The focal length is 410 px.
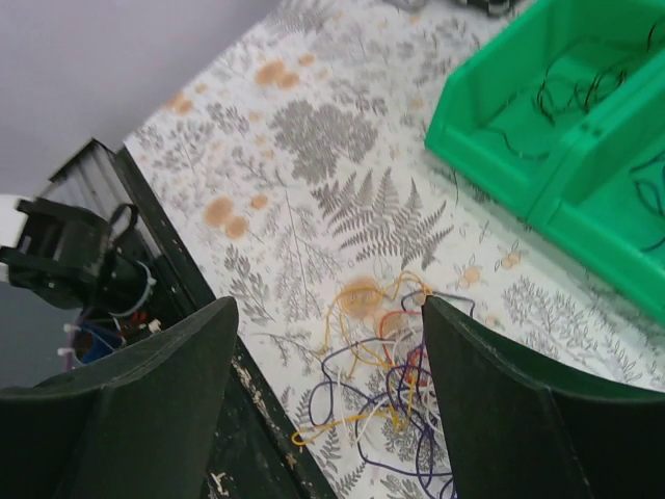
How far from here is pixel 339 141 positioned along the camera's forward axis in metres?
0.461

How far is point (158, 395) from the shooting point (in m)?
0.084

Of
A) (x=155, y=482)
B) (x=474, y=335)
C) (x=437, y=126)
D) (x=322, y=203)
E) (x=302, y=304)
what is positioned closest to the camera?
(x=155, y=482)

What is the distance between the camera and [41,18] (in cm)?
51.6

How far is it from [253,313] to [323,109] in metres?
0.258

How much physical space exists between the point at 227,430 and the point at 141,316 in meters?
0.165

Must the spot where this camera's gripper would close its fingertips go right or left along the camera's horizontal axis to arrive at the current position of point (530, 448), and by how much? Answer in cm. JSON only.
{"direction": "right", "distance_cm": 3.5}

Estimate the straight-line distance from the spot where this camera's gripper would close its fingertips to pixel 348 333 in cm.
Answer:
21.8

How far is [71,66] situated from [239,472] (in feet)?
1.891

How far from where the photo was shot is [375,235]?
392 millimetres

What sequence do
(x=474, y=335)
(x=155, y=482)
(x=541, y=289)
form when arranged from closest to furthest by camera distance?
(x=155, y=482) → (x=474, y=335) → (x=541, y=289)

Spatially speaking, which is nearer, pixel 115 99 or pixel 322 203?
pixel 322 203

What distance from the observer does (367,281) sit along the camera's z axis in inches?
14.77

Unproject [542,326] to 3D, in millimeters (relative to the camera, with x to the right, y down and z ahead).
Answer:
(159, 55, 306)

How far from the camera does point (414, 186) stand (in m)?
0.400

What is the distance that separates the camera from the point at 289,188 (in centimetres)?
45.8

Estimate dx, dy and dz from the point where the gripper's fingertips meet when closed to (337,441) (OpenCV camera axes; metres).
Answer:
(0.005, 0.131, 0.176)

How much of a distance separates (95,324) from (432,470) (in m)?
0.402

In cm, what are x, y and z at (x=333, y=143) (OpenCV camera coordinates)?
(0.0, -12.5, 46.2)

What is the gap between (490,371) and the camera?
8.7 cm

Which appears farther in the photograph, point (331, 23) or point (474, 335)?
point (331, 23)

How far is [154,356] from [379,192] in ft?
1.130

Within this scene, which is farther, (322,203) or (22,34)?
(22,34)

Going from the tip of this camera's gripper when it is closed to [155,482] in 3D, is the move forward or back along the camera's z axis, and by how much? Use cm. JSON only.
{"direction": "back", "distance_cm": 6.6}

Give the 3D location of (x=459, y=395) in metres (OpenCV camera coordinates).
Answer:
(0.034, 0.037, 0.108)

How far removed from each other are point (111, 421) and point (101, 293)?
38.4 centimetres

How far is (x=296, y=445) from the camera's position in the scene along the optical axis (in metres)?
0.349
